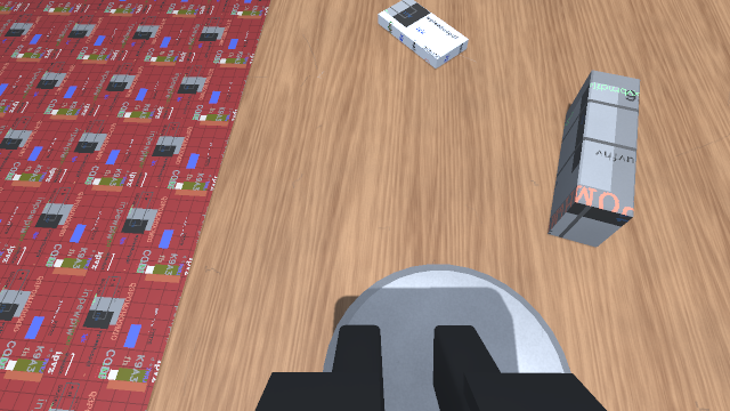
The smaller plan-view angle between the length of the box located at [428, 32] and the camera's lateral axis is 52°.
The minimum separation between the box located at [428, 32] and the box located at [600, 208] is 2.9 inches.
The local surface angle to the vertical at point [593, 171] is 90°.
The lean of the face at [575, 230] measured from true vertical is 0°.
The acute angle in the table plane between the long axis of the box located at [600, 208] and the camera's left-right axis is 71°.
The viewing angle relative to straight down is 28°.
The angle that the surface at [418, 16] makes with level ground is 0°.
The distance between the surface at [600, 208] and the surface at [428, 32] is 5.9 inches.
